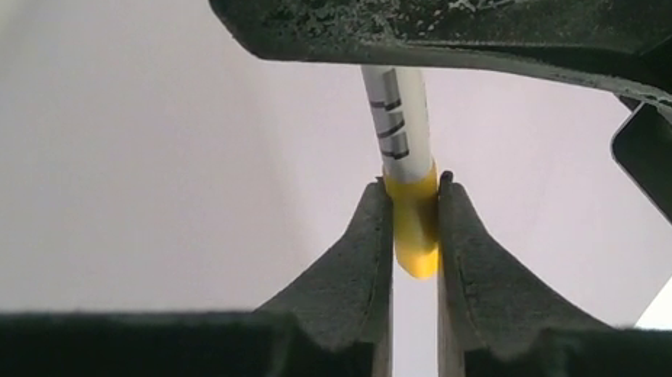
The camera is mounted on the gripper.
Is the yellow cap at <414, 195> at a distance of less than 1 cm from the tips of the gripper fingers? No
